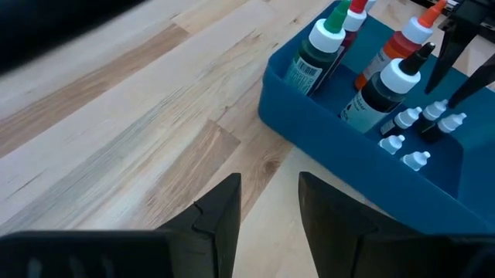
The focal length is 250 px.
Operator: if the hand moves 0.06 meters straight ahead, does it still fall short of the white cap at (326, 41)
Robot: yes
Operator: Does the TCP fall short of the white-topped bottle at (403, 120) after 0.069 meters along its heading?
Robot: yes
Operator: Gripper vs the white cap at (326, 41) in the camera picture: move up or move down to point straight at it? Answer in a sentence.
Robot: In the gripper's camera frame, the direction toward the white cap at (326, 41) is up.
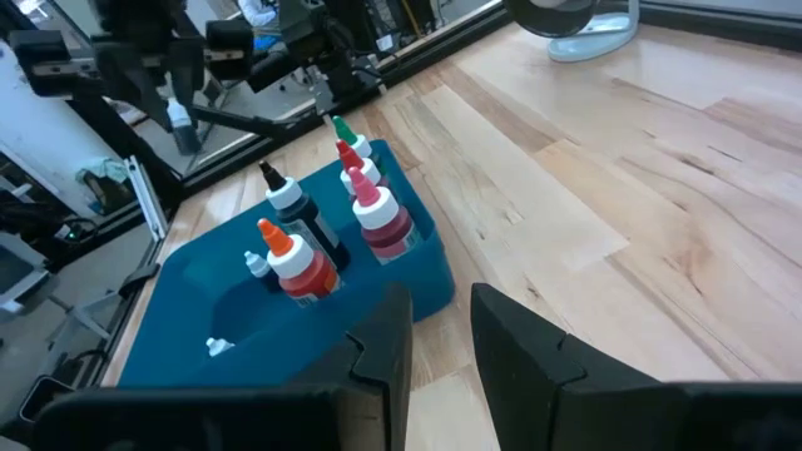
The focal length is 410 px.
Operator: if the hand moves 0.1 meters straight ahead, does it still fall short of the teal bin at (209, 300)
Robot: yes
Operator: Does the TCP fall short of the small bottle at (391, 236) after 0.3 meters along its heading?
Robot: no
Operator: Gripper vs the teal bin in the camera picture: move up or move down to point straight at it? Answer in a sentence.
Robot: In the gripper's camera frame, the direction toward the teal bin is down.
